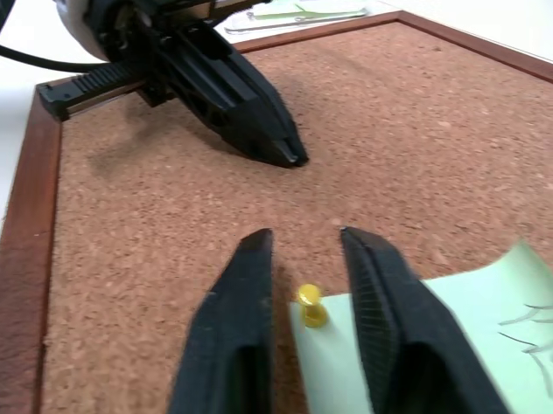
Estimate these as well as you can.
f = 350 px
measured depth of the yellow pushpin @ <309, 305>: 8.8 cm
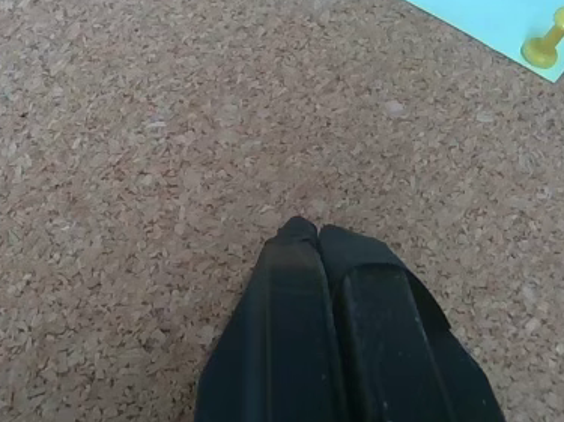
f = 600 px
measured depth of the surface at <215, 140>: 11.8 cm
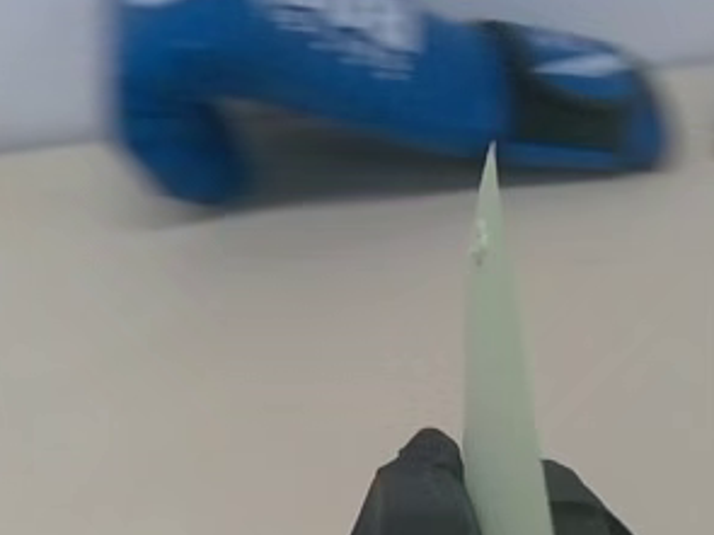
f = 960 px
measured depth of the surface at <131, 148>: 45.8 cm
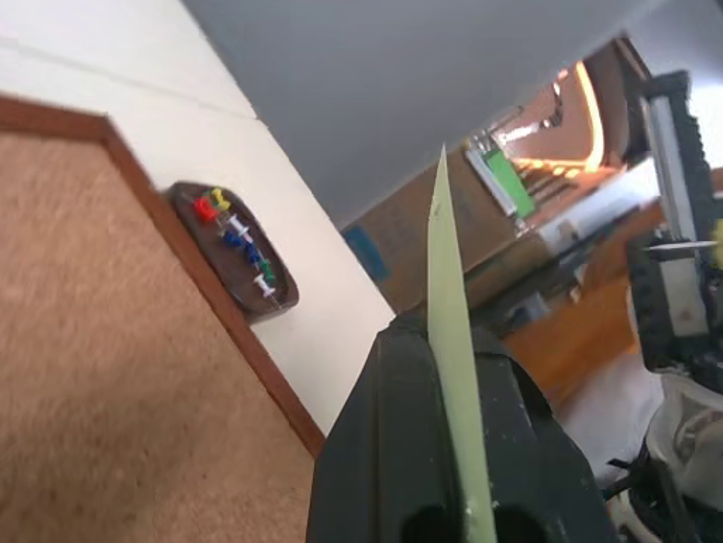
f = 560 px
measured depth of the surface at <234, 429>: 23.4 cm
